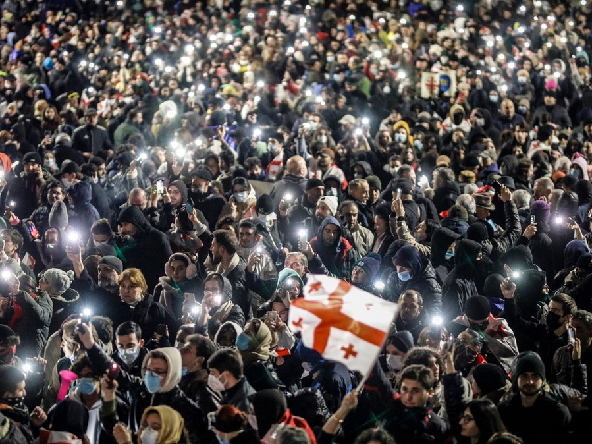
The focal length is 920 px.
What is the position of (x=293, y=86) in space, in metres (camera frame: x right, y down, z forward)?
(-0.04, -2.26, 15.48)

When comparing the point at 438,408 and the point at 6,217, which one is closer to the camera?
the point at 438,408

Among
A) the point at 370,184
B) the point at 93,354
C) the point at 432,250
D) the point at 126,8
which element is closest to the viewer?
the point at 93,354

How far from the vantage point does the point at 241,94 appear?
15.0 metres

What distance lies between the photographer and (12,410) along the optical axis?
5.69 metres

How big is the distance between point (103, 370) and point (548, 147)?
838 centimetres

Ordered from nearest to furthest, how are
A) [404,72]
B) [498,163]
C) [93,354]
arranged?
[93,354] < [498,163] < [404,72]

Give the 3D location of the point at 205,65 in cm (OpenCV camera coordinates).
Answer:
(-163, -282, 1667)

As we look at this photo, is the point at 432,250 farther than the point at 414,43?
No

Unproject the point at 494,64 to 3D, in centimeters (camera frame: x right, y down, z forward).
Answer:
(352, -279, 1647)

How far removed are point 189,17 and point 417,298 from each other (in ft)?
44.5

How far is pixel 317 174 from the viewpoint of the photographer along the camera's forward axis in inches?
434

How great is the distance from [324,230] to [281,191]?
162 centimetres

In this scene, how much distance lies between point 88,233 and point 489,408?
517 cm

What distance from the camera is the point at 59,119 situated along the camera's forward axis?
1384 cm

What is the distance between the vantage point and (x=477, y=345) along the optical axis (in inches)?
255

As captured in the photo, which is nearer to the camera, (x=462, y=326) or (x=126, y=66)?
(x=462, y=326)

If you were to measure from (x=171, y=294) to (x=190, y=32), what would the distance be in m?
12.2

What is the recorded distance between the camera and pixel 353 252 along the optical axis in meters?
8.68

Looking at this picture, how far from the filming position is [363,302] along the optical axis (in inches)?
215

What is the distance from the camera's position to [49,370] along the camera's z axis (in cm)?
678

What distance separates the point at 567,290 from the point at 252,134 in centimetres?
622

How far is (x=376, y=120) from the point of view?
47.9 feet
